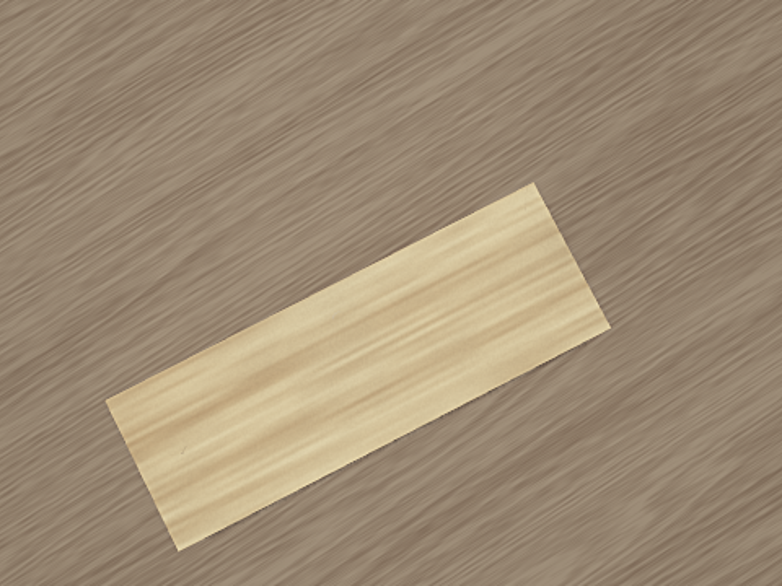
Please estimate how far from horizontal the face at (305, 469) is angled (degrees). 0
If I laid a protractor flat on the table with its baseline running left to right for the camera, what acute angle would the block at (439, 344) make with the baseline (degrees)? 27
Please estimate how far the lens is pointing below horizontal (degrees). 86
